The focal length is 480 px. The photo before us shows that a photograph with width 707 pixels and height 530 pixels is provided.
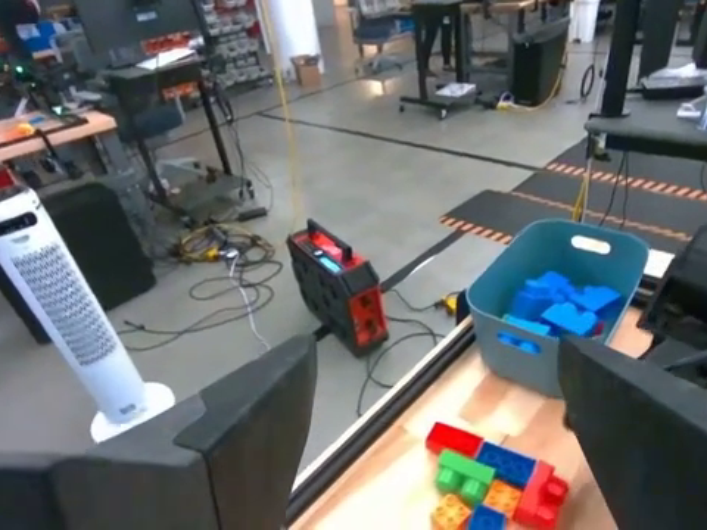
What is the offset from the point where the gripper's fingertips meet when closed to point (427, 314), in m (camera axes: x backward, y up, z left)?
(-1.990, -0.199, -0.313)

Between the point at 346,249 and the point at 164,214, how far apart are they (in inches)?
76.92

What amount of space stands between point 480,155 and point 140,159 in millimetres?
2388

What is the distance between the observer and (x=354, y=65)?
6.227 m

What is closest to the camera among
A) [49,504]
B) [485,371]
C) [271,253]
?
[49,504]

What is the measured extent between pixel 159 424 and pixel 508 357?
23.76 inches

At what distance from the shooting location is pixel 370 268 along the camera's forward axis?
1786mm

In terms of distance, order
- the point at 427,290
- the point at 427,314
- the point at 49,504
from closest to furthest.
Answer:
the point at 49,504 → the point at 427,314 → the point at 427,290

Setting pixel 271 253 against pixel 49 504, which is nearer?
pixel 49 504

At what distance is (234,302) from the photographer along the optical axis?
7.985 feet

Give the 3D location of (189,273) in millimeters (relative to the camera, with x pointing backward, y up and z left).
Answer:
(-2754, -46, 910)

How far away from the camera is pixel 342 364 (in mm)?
1935

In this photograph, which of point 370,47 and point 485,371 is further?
point 370,47

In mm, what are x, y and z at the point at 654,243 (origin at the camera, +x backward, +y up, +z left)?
(-2219, 106, -1486)

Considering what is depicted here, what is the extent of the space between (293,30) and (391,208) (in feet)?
12.138

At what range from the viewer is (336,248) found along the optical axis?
6.208ft

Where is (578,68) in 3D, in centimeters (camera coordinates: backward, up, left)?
(-480.1, 206.5, -235.6)

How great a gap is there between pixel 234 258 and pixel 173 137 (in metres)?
2.149

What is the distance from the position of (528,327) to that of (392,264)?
1.868 meters

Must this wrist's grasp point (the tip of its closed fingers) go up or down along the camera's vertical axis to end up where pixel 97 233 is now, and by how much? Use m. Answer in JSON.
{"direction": "up", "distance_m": 0.171}

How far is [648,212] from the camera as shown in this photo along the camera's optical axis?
2.453m

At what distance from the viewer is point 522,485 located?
1.630ft

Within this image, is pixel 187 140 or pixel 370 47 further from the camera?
pixel 370 47

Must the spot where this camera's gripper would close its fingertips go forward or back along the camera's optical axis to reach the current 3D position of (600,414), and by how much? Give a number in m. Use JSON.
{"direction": "back", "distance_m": 0.024}

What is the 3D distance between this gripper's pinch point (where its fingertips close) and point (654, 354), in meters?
0.304

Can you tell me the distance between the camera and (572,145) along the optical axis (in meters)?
3.416

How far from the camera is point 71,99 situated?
9.353ft
